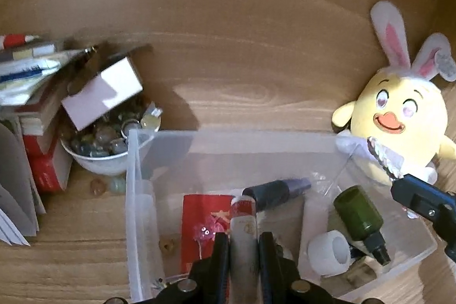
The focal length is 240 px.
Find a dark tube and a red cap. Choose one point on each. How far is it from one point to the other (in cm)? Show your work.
Dark tube: at (277, 191), depth: about 23.9 cm
Red cap: at (244, 207), depth: about 13.8 cm
Gap across the image: about 3.3 cm
Depth gap = 23.9 - 13.8 = 10.1 cm
Total distance = sqrt(gap across the image^2 + depth gap^2) = sqrt(3.3^2 + 10.1^2) = 10.6 cm
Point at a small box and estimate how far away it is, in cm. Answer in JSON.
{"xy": [103, 91], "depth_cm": 17.0}
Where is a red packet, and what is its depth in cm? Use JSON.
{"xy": [203, 212], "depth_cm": 22.1}
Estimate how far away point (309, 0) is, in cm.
22.5
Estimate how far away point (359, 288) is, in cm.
12.9
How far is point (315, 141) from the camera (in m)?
0.244
